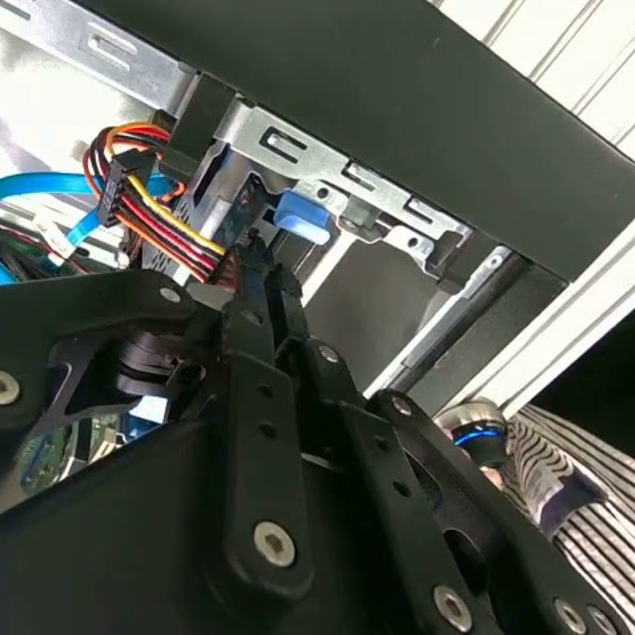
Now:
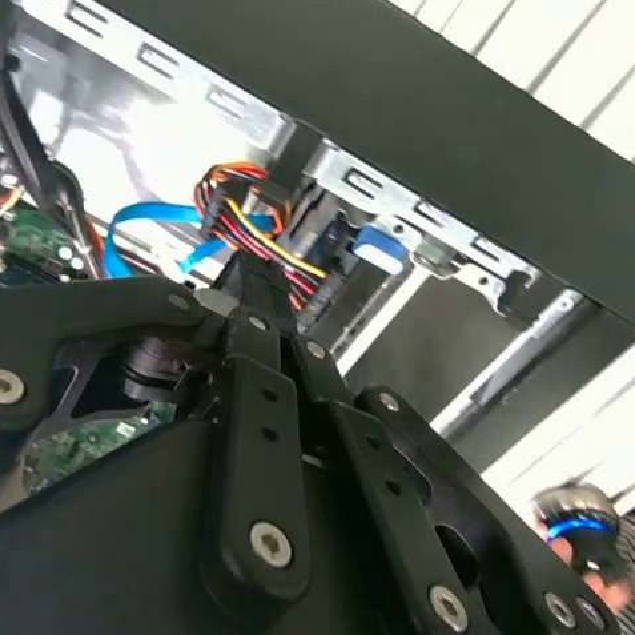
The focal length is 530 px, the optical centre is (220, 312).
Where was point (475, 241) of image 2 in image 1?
[408, 203]
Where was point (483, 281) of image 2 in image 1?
[412, 242]
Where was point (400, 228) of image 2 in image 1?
[324, 192]
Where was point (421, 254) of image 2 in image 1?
[346, 218]
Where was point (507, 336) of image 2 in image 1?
[434, 296]
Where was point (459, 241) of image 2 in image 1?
[391, 204]
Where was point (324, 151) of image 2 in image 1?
[236, 108]
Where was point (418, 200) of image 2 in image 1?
[347, 162]
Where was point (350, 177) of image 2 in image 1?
[269, 139]
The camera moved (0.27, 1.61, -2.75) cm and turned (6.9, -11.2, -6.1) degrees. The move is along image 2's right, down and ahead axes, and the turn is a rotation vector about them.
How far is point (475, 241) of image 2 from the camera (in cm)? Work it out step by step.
In image 1: (408, 203)
Lens distortion: small
Without the rotation = (408, 203) rotated by (-6.9, 11.2, 6.1) degrees = (539, 289)
Disparity in x = 539 - 475 = 64 px
Pixels from centre = 539 - 220 = 319 px
Depth = (focal length · move right - pixels from centre · move ahead) / disparity = (530 · 0.27 - 319 · (-2.75)) / 64 = (143.1 - (-877.25)) / 64 = 1020.35 / 64 = 15.9 cm
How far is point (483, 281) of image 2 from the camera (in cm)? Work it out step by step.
In image 1: (412, 242)
Lens distortion: small
Without the rotation = (412, 242) rotated by (-6.9, 11.2, 6.1) degrees = (542, 331)
Disparity in x = 542 - 483 = 59 px
Pixels from centre = 542 - 220 = 322 px
Depth = (focal length · move right - pixels from centre · move ahead) / disparity = (530 · 0.27 - 322 · (-2.75)) / 59 = (143.1 - (-885.5)) / 59 = 1028.6 / 59 = 17.4 cm
